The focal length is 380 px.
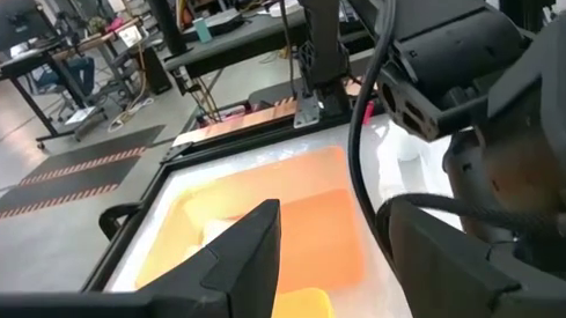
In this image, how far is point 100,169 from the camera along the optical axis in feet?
10.501

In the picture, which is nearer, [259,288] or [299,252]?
[259,288]

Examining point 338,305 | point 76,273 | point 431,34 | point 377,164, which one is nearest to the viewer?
point 431,34

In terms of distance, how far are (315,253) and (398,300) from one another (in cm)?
11.6

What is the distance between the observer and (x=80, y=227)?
98.73 inches

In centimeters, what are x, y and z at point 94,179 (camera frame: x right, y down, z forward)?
(-149.9, 16.4, 306.6)

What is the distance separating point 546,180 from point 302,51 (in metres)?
0.552

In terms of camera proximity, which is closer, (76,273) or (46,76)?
(76,273)

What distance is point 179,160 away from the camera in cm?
77.8

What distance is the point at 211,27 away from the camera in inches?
41.34

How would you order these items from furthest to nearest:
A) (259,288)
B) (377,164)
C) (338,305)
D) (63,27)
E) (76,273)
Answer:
(63,27) → (76,273) → (377,164) → (338,305) → (259,288)

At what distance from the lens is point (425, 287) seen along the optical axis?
8.1cm

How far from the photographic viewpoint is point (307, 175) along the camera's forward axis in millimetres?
528

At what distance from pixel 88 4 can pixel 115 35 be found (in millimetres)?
609

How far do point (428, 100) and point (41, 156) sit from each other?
457.8 cm

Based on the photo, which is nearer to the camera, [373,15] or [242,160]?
[373,15]

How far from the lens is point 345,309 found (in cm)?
37.2

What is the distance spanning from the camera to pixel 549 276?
0.062 m

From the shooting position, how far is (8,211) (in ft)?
10.214

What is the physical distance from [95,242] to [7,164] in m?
2.621

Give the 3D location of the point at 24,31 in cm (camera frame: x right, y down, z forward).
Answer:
(-247.4, -122.6, 368.0)

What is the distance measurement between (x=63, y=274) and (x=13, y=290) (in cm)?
30.2

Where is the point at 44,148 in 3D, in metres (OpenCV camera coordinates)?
(-2.567, -0.116, 4.159)
